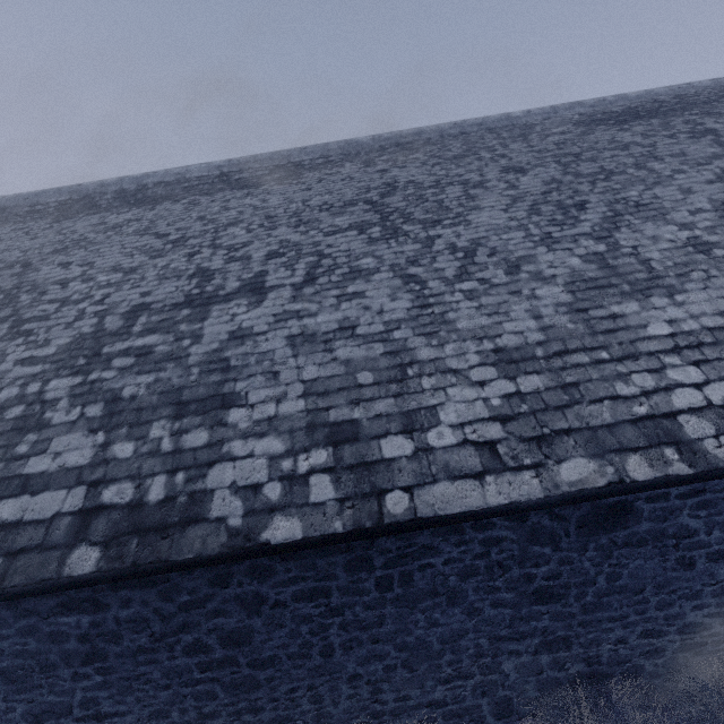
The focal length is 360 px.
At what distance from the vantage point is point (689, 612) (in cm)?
407

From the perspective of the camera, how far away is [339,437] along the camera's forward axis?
4.20 m

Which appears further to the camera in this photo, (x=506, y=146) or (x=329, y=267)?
(x=506, y=146)

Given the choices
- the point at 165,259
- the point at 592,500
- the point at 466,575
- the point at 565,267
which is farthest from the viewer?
the point at 165,259

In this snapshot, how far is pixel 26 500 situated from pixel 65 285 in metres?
4.39

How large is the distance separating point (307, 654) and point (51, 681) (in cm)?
278

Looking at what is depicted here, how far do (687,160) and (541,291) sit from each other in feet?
16.3

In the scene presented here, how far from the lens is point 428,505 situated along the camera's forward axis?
363cm

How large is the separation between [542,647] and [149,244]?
909 centimetres

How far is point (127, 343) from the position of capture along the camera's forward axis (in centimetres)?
552

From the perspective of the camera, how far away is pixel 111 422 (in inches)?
181

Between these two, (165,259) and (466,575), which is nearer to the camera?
(466,575)

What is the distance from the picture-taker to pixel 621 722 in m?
3.84

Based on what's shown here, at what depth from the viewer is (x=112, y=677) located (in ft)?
13.0

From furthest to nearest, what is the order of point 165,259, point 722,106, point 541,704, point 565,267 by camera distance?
1. point 722,106
2. point 165,259
3. point 565,267
4. point 541,704

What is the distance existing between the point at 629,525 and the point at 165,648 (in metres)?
5.17

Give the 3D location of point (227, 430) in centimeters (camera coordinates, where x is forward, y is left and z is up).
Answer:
(438, 162, -83)

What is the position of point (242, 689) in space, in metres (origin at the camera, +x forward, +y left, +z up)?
(4.03, 1.33, -3.65)

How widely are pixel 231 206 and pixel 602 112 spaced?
362 inches

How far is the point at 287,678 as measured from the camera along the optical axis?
4.03 meters

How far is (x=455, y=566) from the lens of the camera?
3.88 m

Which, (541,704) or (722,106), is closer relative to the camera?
(541,704)

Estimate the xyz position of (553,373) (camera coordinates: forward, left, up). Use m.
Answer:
(4.43, -2.35, -0.15)
